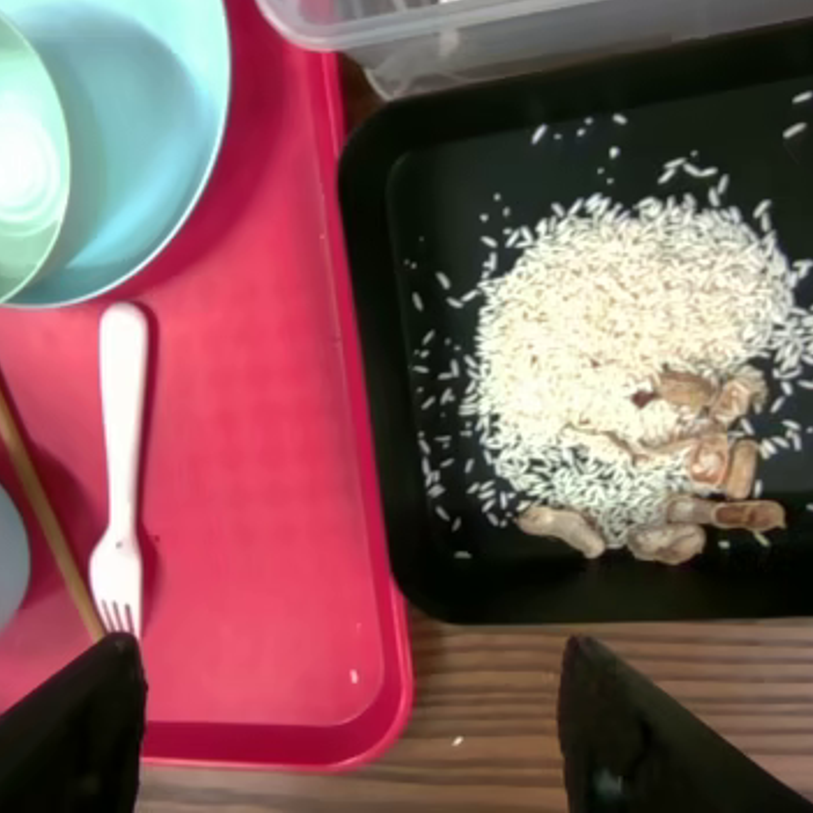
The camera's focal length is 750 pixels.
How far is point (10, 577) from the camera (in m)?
0.339
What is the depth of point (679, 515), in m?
0.283
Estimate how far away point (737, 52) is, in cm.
23.1
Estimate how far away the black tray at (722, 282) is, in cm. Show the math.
True span ≈ 18.8 cm
Edges: (717, 40), (731, 617)
Apparent span = √((731 - 717)² + (617 - 40)²) = 577 px
Distance = focal length × true span / apparent span = 750 × 18.8 / 577 = 24.4 cm
